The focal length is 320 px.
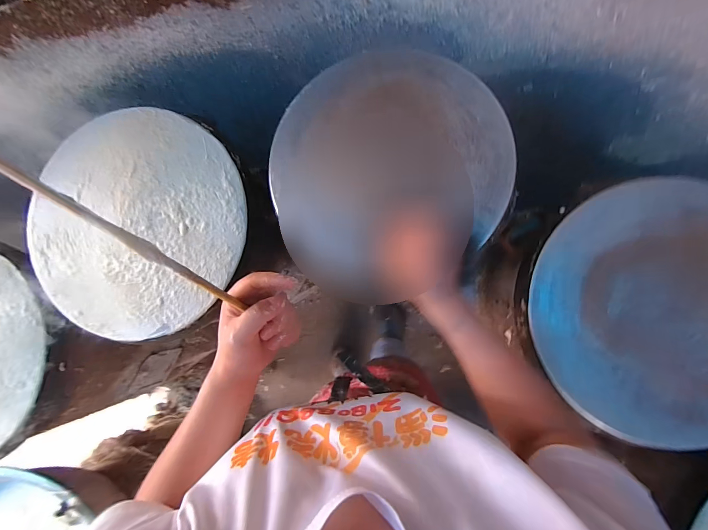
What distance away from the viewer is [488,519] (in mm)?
205

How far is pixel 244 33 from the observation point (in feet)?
1.867

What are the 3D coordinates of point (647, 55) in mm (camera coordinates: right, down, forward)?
(527, -377, 576)

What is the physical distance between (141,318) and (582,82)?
3.114 feet

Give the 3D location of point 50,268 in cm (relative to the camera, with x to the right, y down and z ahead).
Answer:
(-50.7, 0.5, 53.6)

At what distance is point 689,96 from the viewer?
2.066 feet

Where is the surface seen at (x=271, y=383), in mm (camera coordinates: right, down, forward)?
(-358, 518, 1394)

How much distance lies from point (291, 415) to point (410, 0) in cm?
64.8

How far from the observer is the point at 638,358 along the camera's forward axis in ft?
1.505

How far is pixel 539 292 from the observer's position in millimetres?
474

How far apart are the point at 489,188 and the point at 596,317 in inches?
9.61

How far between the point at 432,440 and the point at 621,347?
1.216 ft

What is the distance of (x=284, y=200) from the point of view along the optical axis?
1.671ft

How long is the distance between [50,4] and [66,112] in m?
0.200

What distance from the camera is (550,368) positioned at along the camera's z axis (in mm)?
471

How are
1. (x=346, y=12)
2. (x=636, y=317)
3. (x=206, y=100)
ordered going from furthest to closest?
(x=206, y=100)
(x=346, y=12)
(x=636, y=317)

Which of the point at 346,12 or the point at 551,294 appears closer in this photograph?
the point at 551,294

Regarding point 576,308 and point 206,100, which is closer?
point 576,308

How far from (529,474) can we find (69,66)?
0.821 metres

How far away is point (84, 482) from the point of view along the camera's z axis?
0.847 metres

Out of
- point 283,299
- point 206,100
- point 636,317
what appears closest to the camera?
point 283,299

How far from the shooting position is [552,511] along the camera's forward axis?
0.199 metres
